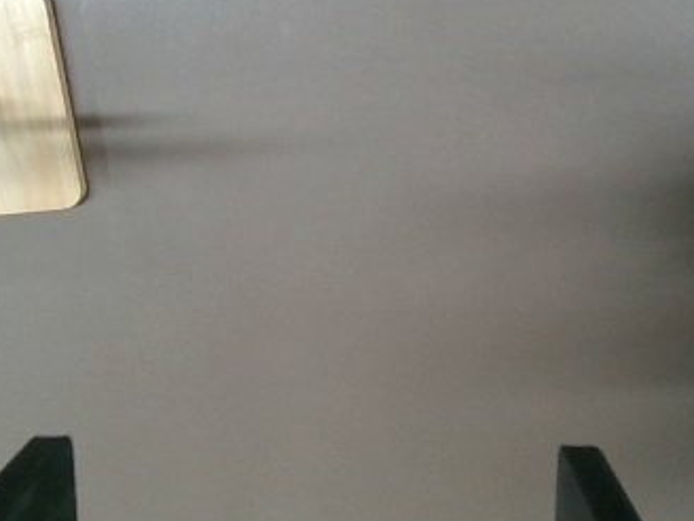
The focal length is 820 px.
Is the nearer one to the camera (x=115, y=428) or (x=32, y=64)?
(x=32, y=64)

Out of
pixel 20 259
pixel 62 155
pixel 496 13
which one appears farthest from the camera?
pixel 20 259

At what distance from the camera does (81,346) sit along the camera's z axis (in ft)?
2.18

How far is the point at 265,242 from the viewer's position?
2.065 feet

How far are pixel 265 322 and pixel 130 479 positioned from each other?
18.3cm

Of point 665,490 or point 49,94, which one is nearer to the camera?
point 49,94

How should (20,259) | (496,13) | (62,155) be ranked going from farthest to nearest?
(20,259) > (62,155) > (496,13)

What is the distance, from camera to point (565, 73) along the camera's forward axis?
1.894 ft

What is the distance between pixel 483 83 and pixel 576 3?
3.39 inches

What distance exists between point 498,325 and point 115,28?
363mm

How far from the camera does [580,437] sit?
671mm

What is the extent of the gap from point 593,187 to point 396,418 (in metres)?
0.24

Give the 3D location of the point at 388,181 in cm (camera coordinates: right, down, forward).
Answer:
(3.1, -6.0, 60.9)

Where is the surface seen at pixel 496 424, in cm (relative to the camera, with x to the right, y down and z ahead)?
(12.0, 13.0, 67.1)

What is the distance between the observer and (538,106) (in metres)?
0.59

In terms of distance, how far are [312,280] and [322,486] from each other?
0.588ft

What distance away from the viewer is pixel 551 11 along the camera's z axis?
0.56 metres

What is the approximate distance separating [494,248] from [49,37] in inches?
14.16

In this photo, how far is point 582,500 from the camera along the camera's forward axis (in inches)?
5.32

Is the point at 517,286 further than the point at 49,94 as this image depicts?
Yes

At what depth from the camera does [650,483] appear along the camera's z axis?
68.2 cm

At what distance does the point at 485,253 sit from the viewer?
0.62 meters

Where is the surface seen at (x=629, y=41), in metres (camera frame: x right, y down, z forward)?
(0.202, -0.156, 0.568)
